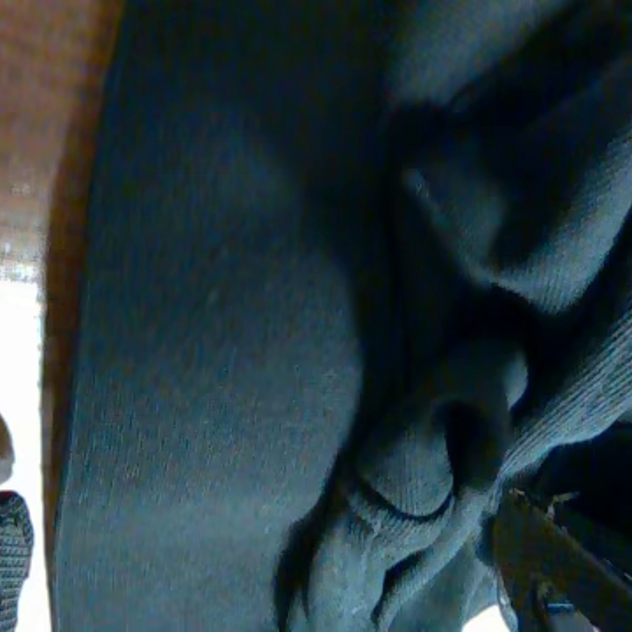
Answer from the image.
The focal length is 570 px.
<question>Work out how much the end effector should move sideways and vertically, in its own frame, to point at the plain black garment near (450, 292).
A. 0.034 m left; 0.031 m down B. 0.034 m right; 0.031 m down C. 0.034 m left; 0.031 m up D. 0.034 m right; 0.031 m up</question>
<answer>D. 0.034 m right; 0.031 m up</answer>
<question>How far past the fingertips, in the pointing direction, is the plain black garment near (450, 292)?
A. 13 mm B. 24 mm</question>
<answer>B. 24 mm</answer>
